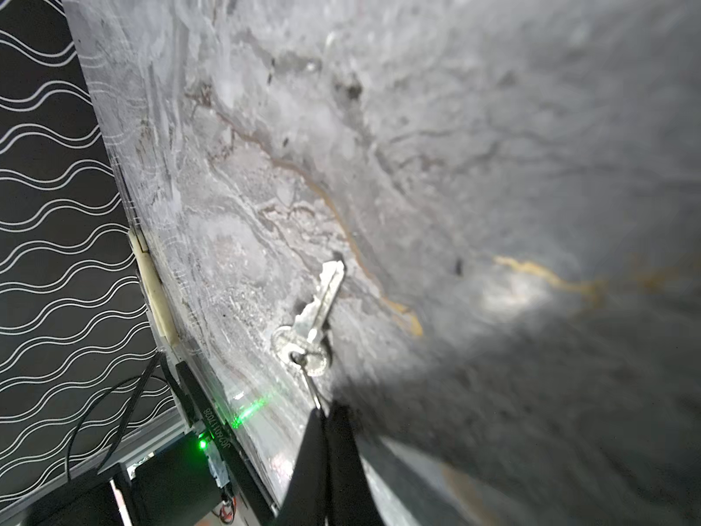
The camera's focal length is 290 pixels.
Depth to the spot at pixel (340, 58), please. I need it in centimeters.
5.4
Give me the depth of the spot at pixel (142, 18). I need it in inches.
4.6
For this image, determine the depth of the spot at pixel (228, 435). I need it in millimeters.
246
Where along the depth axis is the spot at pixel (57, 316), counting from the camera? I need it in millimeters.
377
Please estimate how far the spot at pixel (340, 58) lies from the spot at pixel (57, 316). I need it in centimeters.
52.8
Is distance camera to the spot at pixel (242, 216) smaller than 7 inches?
yes
